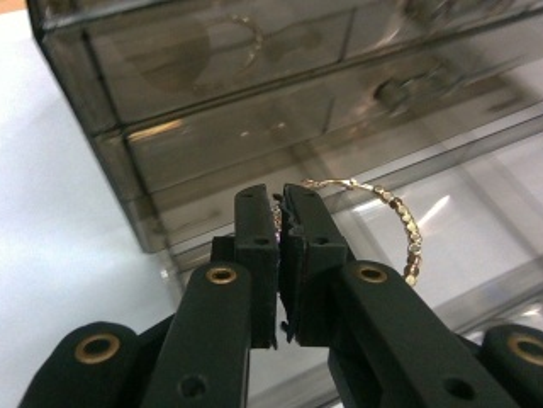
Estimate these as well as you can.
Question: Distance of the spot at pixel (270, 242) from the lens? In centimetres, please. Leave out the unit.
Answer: 7.9

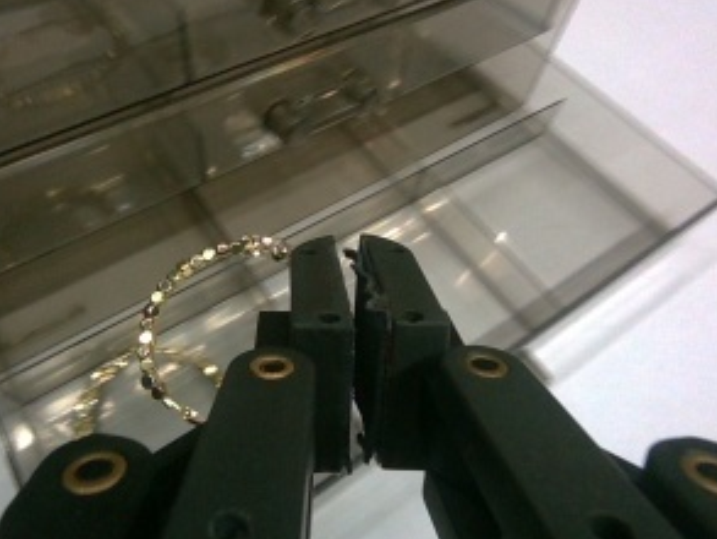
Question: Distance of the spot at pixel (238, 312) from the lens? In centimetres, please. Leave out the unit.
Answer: 16.7

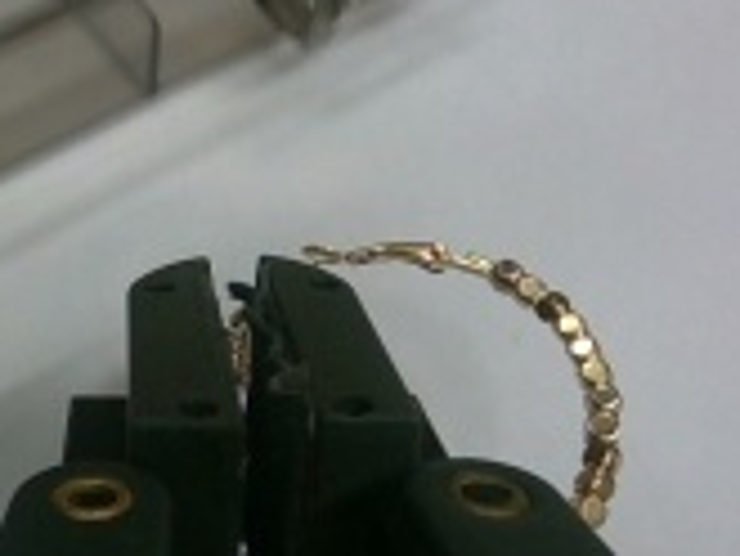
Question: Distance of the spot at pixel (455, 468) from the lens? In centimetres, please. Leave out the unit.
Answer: 7.9

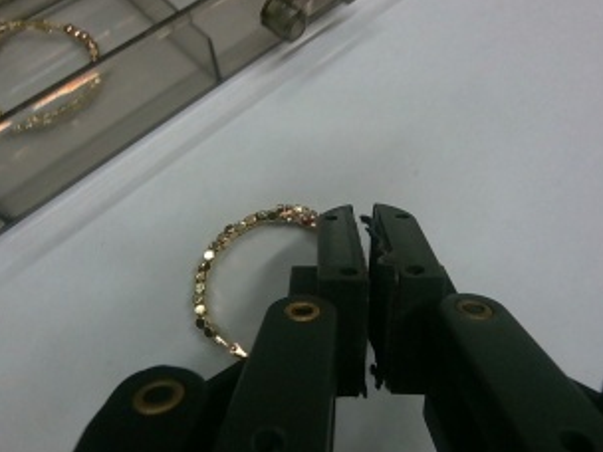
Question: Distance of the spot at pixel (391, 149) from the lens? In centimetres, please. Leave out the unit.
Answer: 13.1

